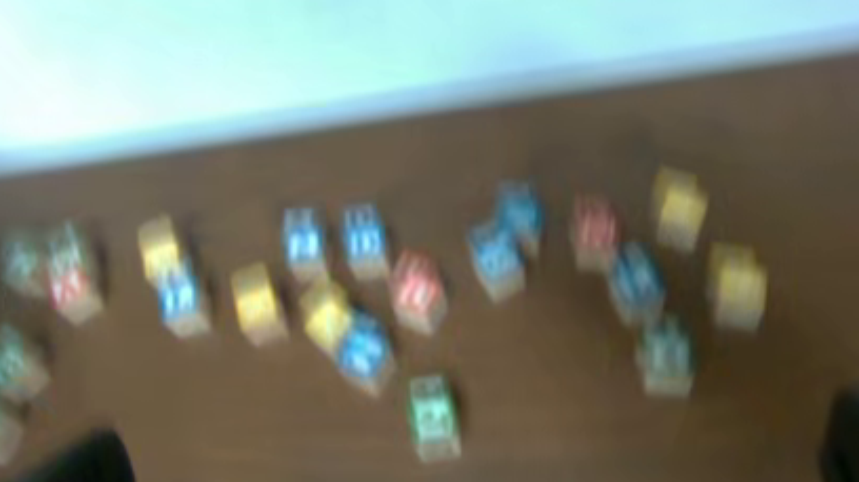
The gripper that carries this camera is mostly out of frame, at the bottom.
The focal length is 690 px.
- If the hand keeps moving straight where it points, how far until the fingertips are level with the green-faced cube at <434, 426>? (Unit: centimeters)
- 28.8 cm.
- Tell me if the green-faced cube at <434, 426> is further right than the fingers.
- No.
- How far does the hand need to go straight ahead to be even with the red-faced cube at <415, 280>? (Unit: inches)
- 15.3 in.
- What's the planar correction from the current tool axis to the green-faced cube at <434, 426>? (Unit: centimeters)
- Left by 1.5 cm / down by 25.1 cm.
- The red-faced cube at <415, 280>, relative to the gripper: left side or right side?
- Left.
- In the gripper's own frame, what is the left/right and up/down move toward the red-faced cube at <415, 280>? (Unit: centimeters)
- Left by 3.3 cm / down by 19.6 cm.
